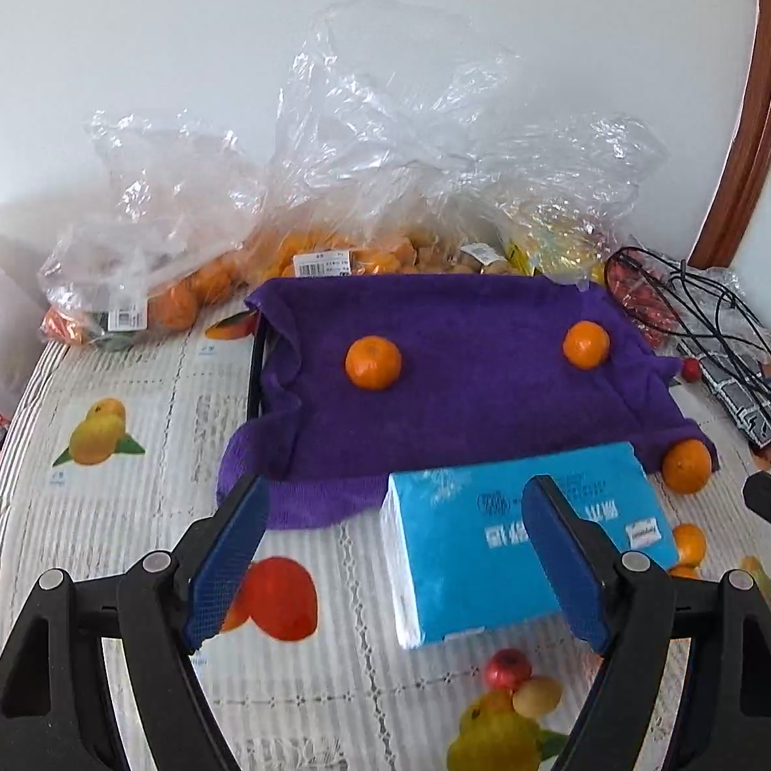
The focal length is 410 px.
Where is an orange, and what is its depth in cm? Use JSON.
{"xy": [371, 361], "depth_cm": 28.5}
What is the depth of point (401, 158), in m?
0.197
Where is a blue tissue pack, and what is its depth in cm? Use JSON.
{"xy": [466, 571], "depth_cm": 16.0}
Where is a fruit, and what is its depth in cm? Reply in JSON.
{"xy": [688, 462], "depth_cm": 23.9}
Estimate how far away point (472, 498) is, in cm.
18.5
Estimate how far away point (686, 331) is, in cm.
35.7
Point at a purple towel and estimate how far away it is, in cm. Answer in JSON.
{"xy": [488, 384], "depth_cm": 31.8}
